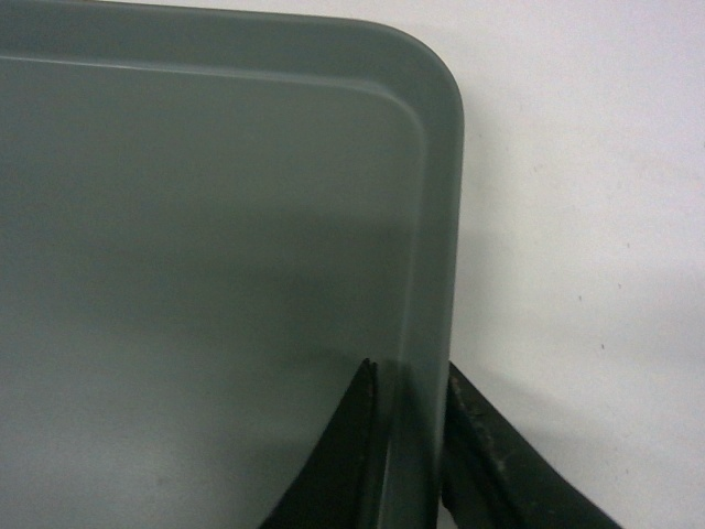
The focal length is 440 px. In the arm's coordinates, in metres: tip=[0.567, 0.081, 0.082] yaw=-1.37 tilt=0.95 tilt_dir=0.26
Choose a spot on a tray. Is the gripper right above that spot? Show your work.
Tray: at (231, 184)
Where the gripper would land: (399, 373)
Gap right in the image: about -0.046 m
Gap up in the image: about 0.052 m
Image right, in the arm's axes = (cos(yaw), sin(yaw)) = (cos(-1.37), sin(-1.37)) = (0.199, -0.980)
Image up, in the arm's axes = (-sin(yaw), cos(yaw)) = (0.980, 0.199)
Move = gap right * image right + gap up * image up = -0.046 * (0.199, -0.980) + 0.052 * (0.980, 0.199) = (0.042, 0.055) m
Goal = tip + move = (0.567, 0.081) + (0.042, 0.055) = (0.609, 0.136) m
Length of the move = sqrt(0.042^2 + 0.055^2) = 0.069 m
Lined up (within 0.02 m)? 0.069 >= 0.02, so no
